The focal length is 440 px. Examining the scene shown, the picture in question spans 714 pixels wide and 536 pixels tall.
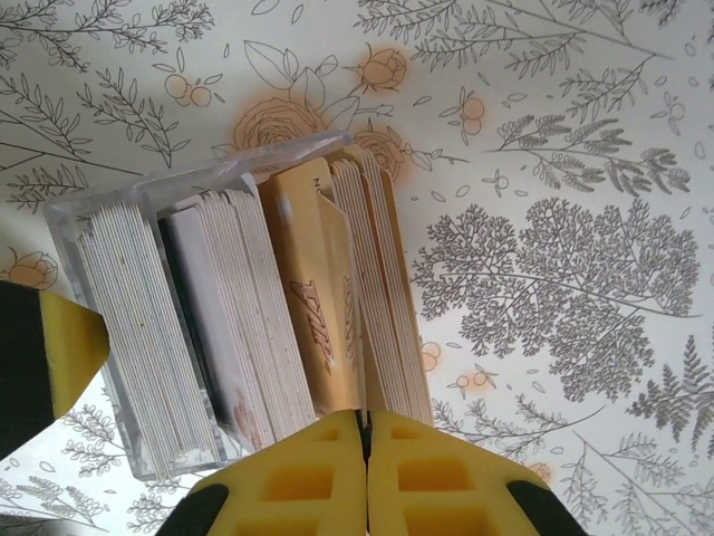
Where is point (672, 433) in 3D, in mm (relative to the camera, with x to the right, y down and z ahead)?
(176, 93, 242)

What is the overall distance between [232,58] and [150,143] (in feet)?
0.164

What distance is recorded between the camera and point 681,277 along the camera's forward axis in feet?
0.753

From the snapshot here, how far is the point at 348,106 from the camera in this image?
19.2 centimetres

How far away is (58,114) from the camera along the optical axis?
0.175 m

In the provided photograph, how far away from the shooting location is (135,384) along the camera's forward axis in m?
0.135

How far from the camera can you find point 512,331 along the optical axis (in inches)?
8.61

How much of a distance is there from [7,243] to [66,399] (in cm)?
9.9

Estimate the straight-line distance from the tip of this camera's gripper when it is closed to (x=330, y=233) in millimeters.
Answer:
48

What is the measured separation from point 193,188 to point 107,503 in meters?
0.163

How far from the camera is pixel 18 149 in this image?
0.175 meters

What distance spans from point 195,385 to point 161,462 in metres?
0.030

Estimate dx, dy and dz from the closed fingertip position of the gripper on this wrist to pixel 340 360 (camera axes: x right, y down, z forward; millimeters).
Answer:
(-6, -11, 21)

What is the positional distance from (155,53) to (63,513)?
208 mm

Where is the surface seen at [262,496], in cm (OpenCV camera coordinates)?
(-1.4, 3.3, 6.3)

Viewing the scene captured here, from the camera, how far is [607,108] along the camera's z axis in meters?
0.210

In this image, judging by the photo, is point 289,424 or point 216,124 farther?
point 216,124

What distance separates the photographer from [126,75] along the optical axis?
0.581 ft

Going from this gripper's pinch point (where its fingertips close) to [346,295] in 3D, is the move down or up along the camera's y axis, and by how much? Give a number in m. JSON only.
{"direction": "up", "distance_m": 0.029}

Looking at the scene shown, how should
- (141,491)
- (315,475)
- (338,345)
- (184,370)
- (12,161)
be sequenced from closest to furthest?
(315,475)
(338,345)
(184,370)
(12,161)
(141,491)

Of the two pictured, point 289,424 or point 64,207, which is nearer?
point 289,424

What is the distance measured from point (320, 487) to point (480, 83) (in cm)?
18.6

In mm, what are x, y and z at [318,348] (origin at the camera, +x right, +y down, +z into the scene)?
(-12, 23, 123)

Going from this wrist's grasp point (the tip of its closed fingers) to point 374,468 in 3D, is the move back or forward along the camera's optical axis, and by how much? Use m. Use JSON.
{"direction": "back", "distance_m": 0.026}

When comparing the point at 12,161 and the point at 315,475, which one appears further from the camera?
the point at 12,161

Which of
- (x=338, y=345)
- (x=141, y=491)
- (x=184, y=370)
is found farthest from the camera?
(x=141, y=491)

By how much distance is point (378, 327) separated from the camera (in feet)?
0.391
